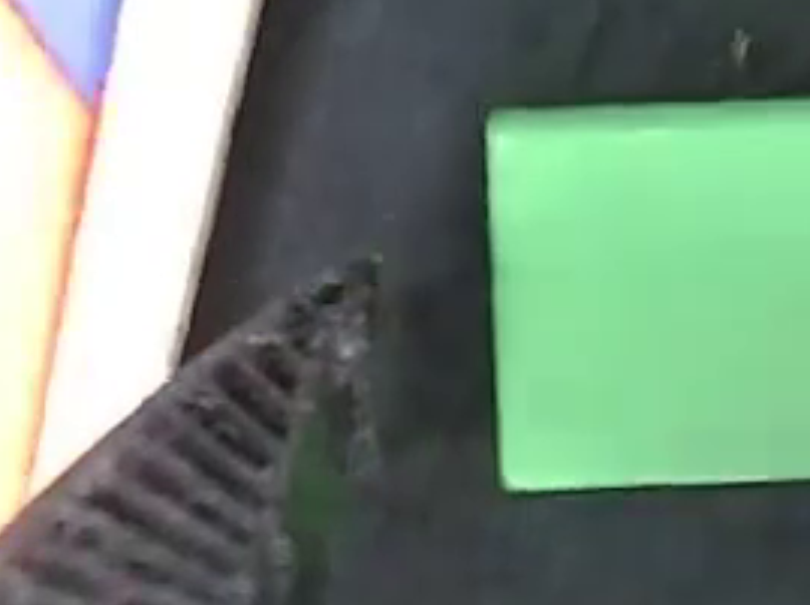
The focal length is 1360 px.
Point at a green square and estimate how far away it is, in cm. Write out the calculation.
Location: (694, 290)
Edge pixels: (690, 105), (704, 484)
Span in the image = √((704 - 690)² + (484 - 105)²) = 379 px
True span ≈ 3.7 cm
Depth = focal length · true span / span in the image = 1360 · 3.7 / 379 = 13.3 cm
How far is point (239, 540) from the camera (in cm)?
9.3
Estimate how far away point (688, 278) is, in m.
0.125
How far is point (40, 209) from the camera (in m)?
0.125
